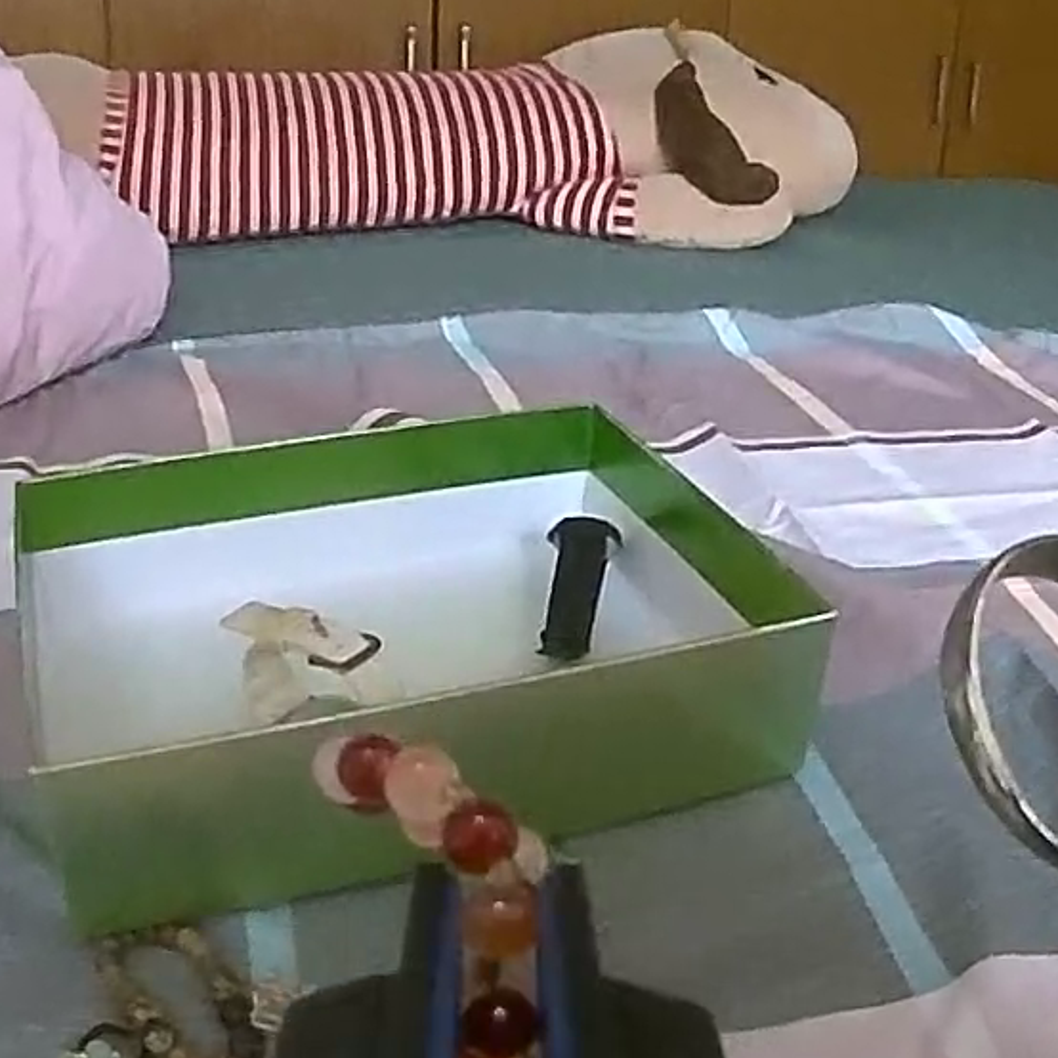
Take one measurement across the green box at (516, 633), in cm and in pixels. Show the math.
True span ≈ 31.0 cm
Edge pixels: (29, 711), (810, 586)
Span in the image = √((810 − 29)² + (711 − 586)²) = 791 px
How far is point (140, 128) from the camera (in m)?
1.020
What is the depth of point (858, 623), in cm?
51.3
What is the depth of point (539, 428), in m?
0.553
